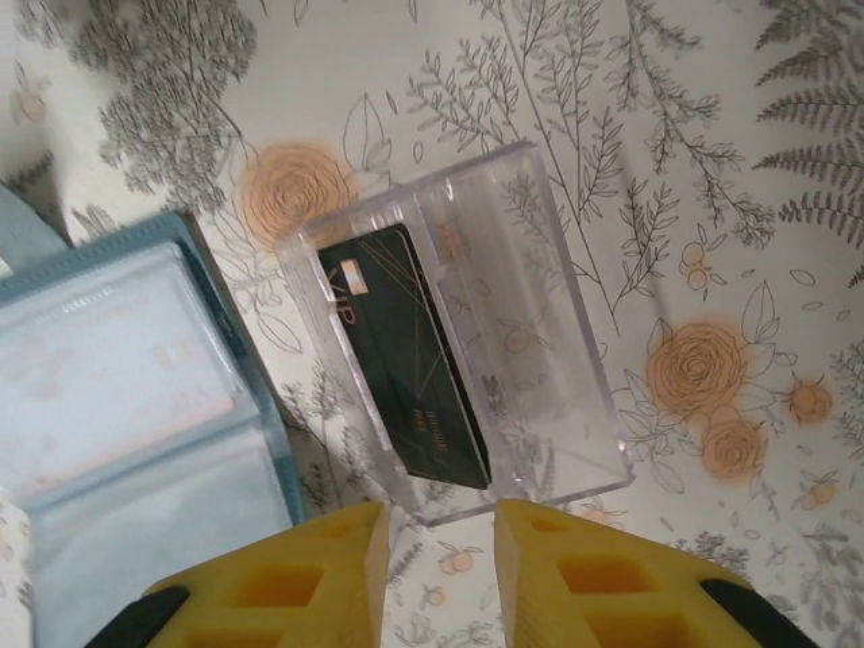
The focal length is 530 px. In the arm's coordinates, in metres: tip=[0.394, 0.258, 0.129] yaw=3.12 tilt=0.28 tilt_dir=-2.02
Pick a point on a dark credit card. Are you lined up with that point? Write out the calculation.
Dark credit card: at (388, 316)
Spot straight below the gripper: (409, 394)
Error right in the picture ≈ -0.007 m
Error up in the picture ≈ 0.025 m
Picture right, in the arm's axes = (cos(yaw), sin(yaw)) = (cos(3.12), sin(3.12)) = (-1.000, 0.022)
Picture up, in the arm's axes = (-sin(yaw), cos(yaw)) = (-0.022, -1.000)
Move = error right × picture right + error up × picture up = -0.007 × (-1.000, 0.022) + 0.025 × (-0.022, -1.000) = (0.006, -0.025) m
Goal = tip + move = (0.394, 0.258) + (0.006, -0.025) = (0.400, 0.233) m
Distance to move = √(0.006² + (-0.025)²) = 0.026 m
Lined up (within 0.02 m)? 0.026 ≥ 0.02, so no
